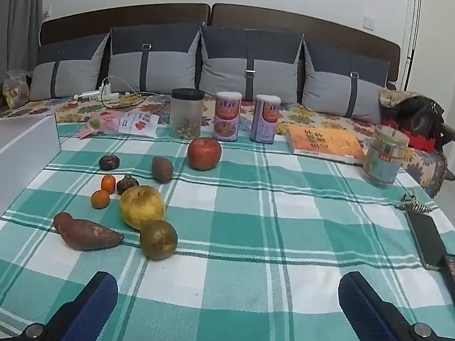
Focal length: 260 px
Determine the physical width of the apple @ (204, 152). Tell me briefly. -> Roughly 7 cm.
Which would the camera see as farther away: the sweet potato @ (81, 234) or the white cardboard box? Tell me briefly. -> I think the white cardboard box.
